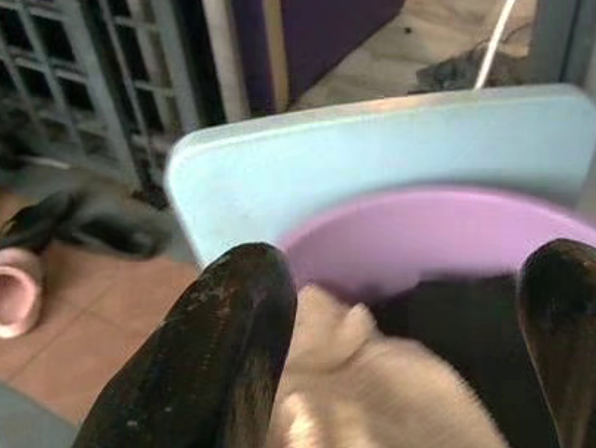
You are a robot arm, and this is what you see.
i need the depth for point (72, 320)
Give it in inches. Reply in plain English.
Measured from the camera, point (72, 320) is 45.8 in away.
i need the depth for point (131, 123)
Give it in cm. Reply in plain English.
From where the picture was taken, point (131, 123) is about 132.9 cm away.
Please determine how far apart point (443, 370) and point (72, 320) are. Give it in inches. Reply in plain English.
Going straight from point (443, 370) to point (72, 320) covers 35.9 in.
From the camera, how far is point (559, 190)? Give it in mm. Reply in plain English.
The camera is separated from point (559, 190) by 515 mm.
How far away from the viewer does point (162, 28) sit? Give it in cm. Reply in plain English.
Along the camera's viewing axis, point (162, 28) is 109.6 cm out.
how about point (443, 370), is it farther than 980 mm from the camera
No
